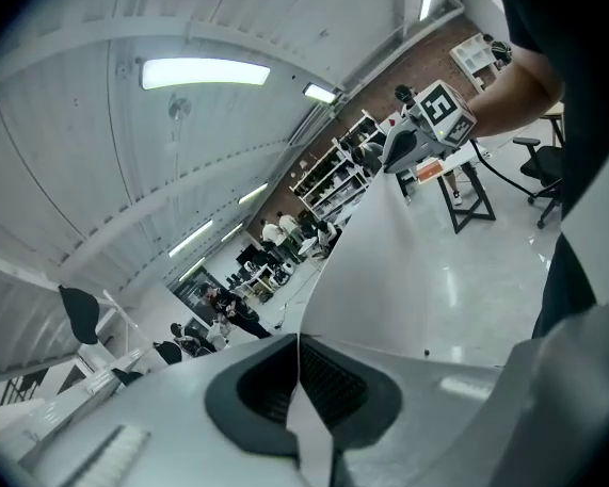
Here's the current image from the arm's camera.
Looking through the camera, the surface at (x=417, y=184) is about 3.0 m away.
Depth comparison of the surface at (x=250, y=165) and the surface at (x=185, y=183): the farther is the surface at (x=250, y=165).
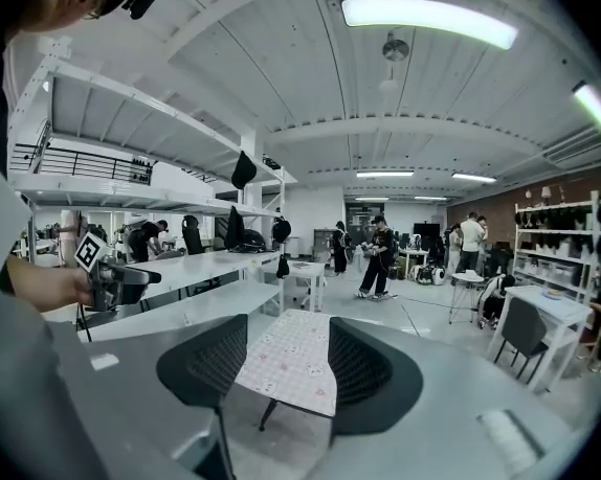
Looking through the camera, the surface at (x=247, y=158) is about 1.0 m away.
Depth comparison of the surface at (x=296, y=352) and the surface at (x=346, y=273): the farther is the surface at (x=346, y=273).
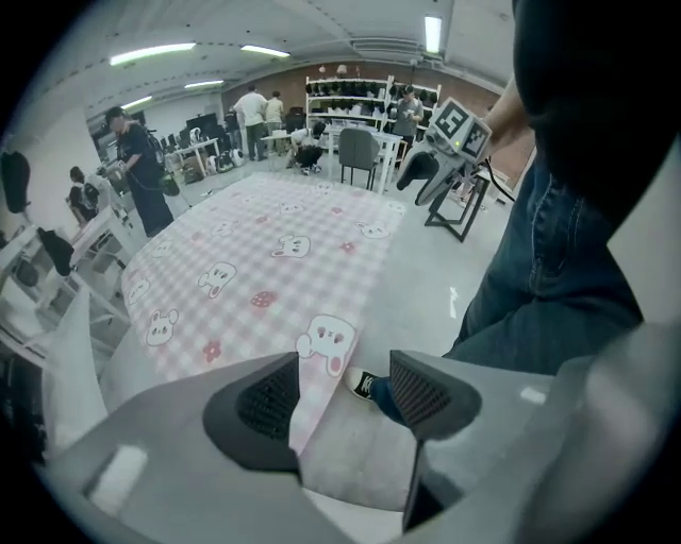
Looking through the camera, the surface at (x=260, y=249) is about 0.3 m away.
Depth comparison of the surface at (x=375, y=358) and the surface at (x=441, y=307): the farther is the surface at (x=441, y=307).
